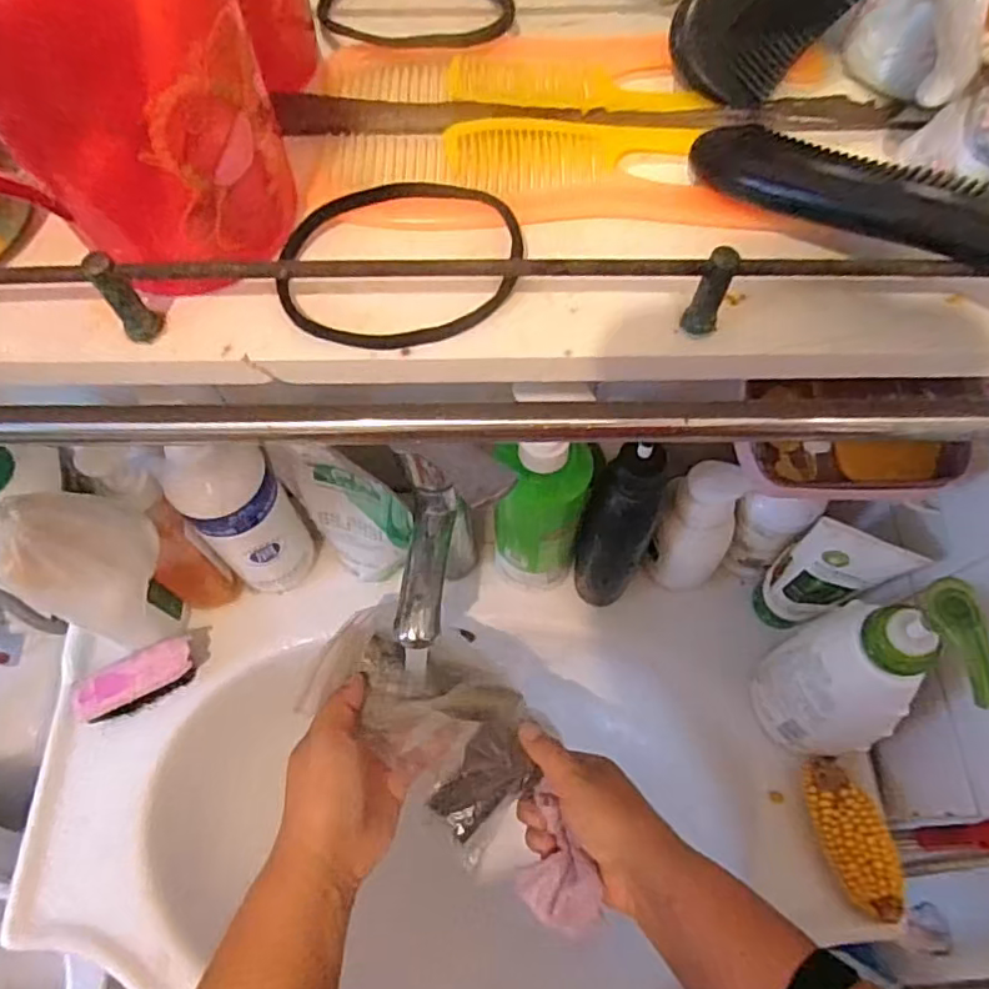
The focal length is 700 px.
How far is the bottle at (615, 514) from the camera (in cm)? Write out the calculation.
Edge pixels: (647, 442), (591, 605)
Actual span across the line of sight: about 12.4 cm
Apparent span = sqrt((647 - 591)^2 + (605 - 442)^2) = 172 px
Depth = focal length * actual span / apparent span = 700 * 12.4 / 172 = 50.5 cm
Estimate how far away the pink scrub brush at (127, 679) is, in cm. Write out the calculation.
Edge pixels: (74, 710), (192, 652)
Actual span across the line of sight: about 10.0 cm
Apparent span = sqrt((192 - 74)^2 + (710 - 652)^2) = 131 px
Depth = focal length * actual span / apparent span = 700 * 10.0 / 131 = 53.4 cm
